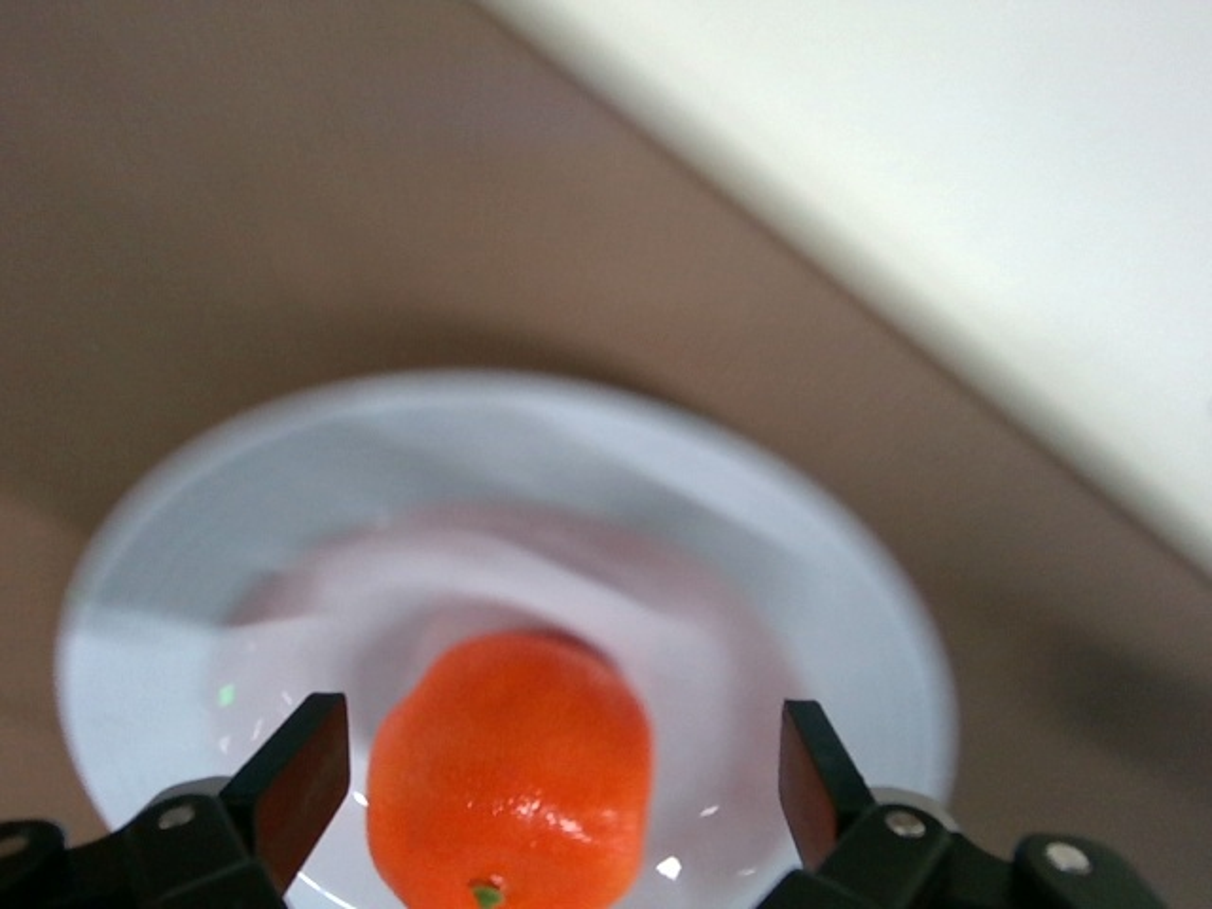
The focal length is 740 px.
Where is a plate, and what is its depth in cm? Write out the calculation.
Location: (171, 569)
Edge pixels: (59, 641), (938, 641)
Size in pixels = 938 - 59 = 879 px
Real size ~ 23.1 cm
Depth = focal length * real size / size in pixels = 740 * 23.1 / 879 = 19.4 cm
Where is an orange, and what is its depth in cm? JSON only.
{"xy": [508, 769], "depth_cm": 15.5}
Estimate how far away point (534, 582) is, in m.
0.192
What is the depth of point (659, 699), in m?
0.210
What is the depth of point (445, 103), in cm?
14.8
